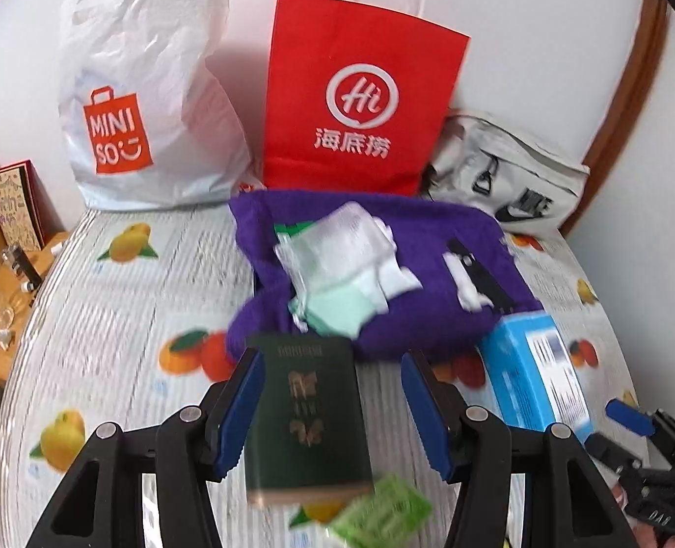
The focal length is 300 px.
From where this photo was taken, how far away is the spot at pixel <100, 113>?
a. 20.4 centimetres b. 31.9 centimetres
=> a
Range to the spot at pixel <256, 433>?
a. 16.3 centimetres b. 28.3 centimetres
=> a
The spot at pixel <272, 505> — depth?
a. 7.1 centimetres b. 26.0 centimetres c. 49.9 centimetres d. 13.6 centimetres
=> d
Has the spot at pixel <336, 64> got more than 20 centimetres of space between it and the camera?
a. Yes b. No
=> a
